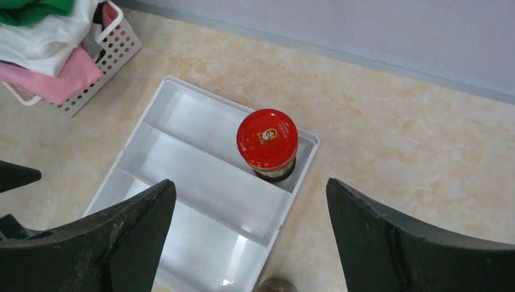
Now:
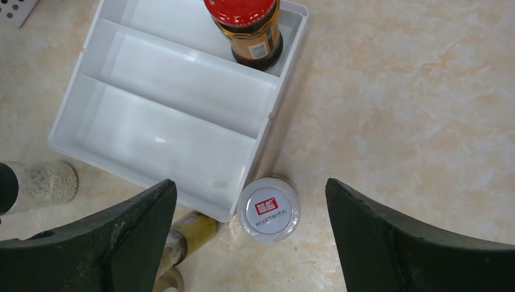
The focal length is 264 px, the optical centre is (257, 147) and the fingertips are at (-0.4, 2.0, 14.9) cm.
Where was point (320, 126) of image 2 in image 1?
[324, 237]
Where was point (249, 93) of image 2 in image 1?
[262, 199]
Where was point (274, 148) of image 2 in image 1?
[280, 252]
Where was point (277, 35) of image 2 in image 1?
[292, 162]
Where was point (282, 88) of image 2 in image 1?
[293, 200]
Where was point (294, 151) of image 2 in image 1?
[299, 258]
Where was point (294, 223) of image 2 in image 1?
out of view
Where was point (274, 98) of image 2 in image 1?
[285, 209]
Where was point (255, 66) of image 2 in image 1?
[271, 180]
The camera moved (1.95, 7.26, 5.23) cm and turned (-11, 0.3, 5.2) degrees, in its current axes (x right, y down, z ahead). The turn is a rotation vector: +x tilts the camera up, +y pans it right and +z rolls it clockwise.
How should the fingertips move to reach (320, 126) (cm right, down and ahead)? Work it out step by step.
Same point in image 1: (324, 237)
Lens distortion: small
Without the rotation = (324, 237) rotated by (11, -0.3, -5.2) degrees = (325, 177)
Disparity in y = 177 − 126 = 51 px
Pixels from centre = 177 − 147 = 30 px
Depth = (focal length × move down − pixels from centre × move ahead) / disparity = (264 × 7.26 − 30 × 5.23) / 51 = (1916.64 − 156.9) / 51 = 1759.74 / 51 = 34.5 cm
Right of the camera = (x − centre x) × depth / focal length = (320 − 257) × 34.5 / 264 = 8.2 cm
Down from the camera = (y − centre y) × depth / focal length = (126 − 147) × 34.5 / 264 = -2.7 cm
Offset = (right, down, depth) − fingertips = (8.2, -2.7, 34.5) − (-0.4, 2.0, 14.9) = (8.6, -4.7, 19.6) cm
Is that point where the fingertips would close? no
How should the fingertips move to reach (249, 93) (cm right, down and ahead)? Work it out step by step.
Same point in image 1: (262, 199)
Lens distortion: small
Without the rotation = (262, 199) rotated by (11, -0.3, -5.2) degrees = (263, 147)
Disparity in y = 147 − 93 = 54 px
Pixels from centre = 147 − 147 = 0 px
Depth = (focal length × move down − pixels from centre × move ahead) / disparity = (264 × 7.26 − 0 × 5.23) / 54 = (1916.64 − 0) / 54 = 1916.64 / 54 = 35.5 cm
Right of the camera = (x − centre x) × depth / focal length = (249 − 257) × 35.5 / 264 = -1.1 cm
Down from the camera = (y − centre y) × depth / focal length = (93 − 147) × 35.5 / 264 = -7.3 cm
Offset = (right, down, depth) − fingertips = (-1.1, -7.3, 35.5) − (-0.4, 2.0, 14.9) = (-0.7, -9.3, 20.6) cm
Is that point where the fingertips would close? no
